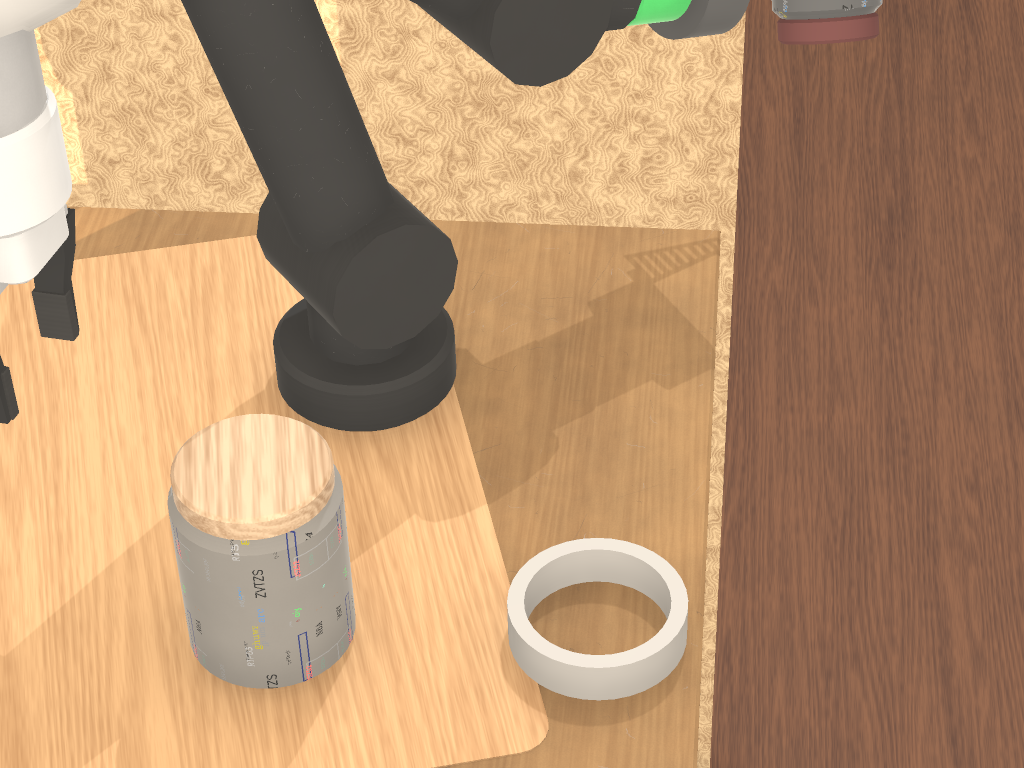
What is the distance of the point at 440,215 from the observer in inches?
64.72

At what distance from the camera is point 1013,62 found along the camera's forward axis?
2.863m

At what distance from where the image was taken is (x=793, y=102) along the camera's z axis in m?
2.807

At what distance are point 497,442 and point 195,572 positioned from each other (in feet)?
0.808

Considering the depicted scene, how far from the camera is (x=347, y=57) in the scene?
1565 millimetres

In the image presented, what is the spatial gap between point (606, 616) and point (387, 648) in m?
0.117

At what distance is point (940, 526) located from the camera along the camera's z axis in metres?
2.237

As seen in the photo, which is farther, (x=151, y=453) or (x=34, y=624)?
(x=151, y=453)

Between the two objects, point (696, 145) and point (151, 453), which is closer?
point (151, 453)

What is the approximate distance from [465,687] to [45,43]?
2.073 feet

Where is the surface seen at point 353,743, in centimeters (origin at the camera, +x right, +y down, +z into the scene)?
(-7.9, 18.0, 115.3)

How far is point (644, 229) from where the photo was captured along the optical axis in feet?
4.846

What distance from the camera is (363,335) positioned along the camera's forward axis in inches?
50.64

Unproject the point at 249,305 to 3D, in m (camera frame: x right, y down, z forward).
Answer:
(-0.162, -0.048, 1.425)

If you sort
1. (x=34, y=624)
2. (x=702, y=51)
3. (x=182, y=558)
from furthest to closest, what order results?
(x=702, y=51), (x=34, y=624), (x=182, y=558)

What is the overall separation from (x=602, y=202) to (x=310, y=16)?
0.485 m

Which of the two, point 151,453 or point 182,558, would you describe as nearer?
point 182,558

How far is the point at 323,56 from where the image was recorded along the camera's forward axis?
3.895ft

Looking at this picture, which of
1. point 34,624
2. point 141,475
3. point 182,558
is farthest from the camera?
point 141,475

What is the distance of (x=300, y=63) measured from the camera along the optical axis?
46.21 inches

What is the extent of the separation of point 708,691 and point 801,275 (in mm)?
731

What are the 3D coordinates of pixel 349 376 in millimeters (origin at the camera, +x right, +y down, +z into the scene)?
(-93, -4, 1316)

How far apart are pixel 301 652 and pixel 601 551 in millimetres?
170
